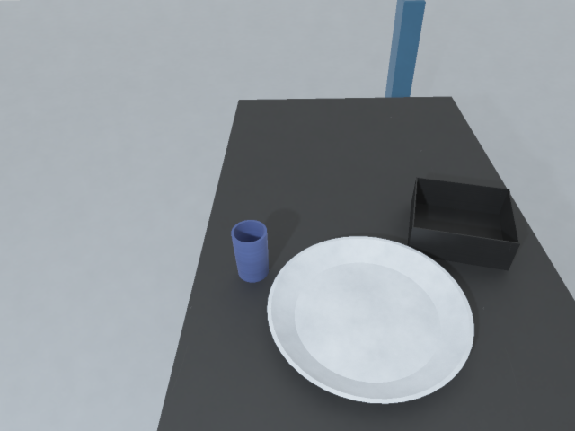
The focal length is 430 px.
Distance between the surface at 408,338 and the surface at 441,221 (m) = 0.242
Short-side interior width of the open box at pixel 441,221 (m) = 0.125
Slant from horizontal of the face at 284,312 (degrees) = 34
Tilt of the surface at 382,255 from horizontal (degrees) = 34
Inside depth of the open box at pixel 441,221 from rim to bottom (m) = 0.052
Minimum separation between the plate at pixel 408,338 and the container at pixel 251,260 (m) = 0.023
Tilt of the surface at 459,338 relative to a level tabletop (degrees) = 35
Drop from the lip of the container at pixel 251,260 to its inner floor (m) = 0.075
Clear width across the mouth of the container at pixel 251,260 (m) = 0.042
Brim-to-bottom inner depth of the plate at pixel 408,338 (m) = 0.021
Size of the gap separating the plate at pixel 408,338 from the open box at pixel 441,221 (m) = 0.008
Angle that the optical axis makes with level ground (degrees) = 40
